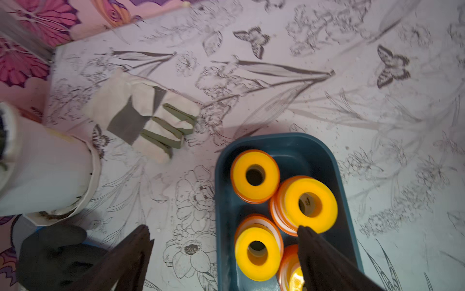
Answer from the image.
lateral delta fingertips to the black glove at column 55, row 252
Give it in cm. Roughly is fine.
Estimate: 29 centimetres to the left.
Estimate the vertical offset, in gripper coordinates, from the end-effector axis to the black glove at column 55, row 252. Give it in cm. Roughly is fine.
The gripper's vertical error to the black glove at column 55, row 252, expressed in its own frame, is 19 centimetres down.
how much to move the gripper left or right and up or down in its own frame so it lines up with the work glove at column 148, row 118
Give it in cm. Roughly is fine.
The sideways and vertical offset from the gripper's axis to the work glove at column 148, row 118 is 17 centimetres to the left and 3 centimetres down.
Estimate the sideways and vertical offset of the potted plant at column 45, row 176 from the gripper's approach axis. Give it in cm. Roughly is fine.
Move 28 centimetres to the left and 7 centimetres down.
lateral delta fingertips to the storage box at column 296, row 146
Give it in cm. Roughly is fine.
Estimate: 12 centimetres to the right.
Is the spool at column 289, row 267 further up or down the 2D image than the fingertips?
In the 2D image, the spool at column 289, row 267 appears further down.
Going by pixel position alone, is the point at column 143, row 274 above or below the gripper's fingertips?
In the frame, the point at column 143, row 274 is below the gripper's fingertips.
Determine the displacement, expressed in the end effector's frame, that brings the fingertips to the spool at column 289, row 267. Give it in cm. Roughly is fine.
In the end effector's own frame, reaching the spool at column 289, row 267 takes a move of 9 centimetres to the right, 15 centimetres down and 6 centimetres forward.
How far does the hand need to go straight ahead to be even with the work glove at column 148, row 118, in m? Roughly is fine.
0.27 metres in the pointing direction.
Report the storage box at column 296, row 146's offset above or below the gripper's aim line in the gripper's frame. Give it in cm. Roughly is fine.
The gripper's vertical error to the storage box at column 296, row 146, expressed in its own frame, is 4 centimetres down.
